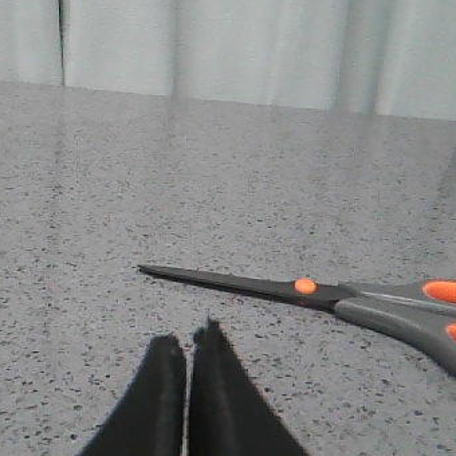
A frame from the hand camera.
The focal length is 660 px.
**Question:** Is the whole scissors seen at (393, 309) less than 16 in away from the gripper tips or not? Write 1 for yes and 0 for no.
**Answer:** 1

